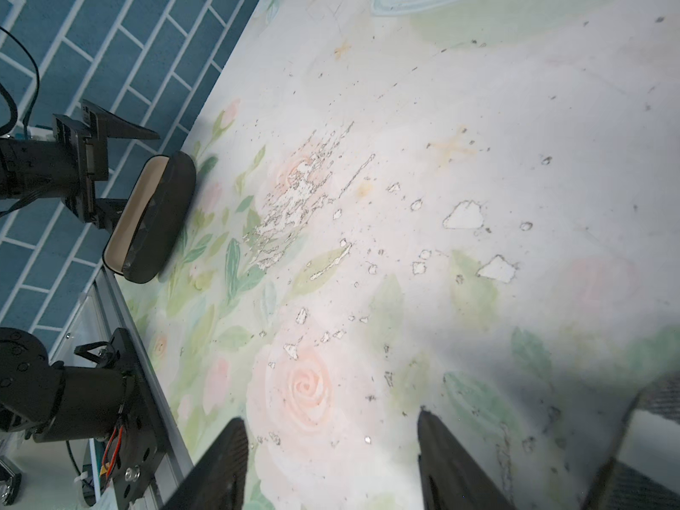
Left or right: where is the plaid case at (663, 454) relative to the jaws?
right
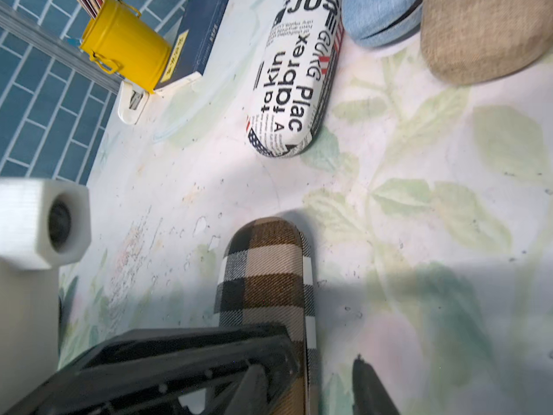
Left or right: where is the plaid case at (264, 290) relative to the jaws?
left
